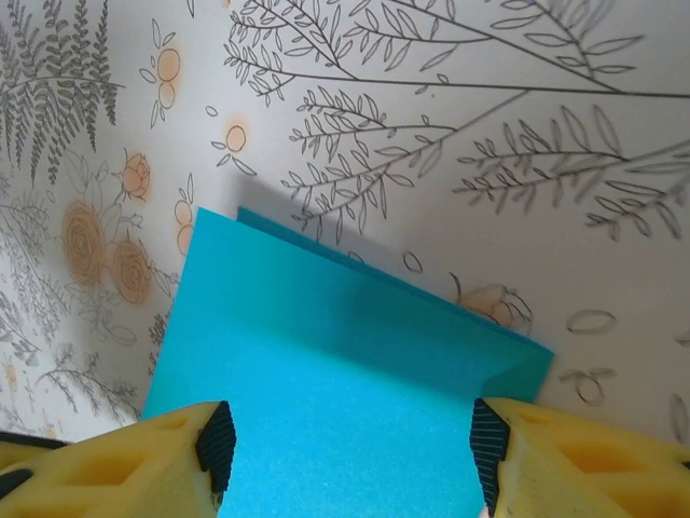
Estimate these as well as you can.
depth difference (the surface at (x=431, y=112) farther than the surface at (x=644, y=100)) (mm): 22
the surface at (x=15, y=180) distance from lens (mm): 229
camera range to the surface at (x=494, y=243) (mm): 91
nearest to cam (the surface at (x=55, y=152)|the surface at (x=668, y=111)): surface at (x=668, y=111)
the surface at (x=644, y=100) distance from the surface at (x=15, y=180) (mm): 282
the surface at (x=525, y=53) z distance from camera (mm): 84
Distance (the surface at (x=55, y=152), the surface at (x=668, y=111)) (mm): 235
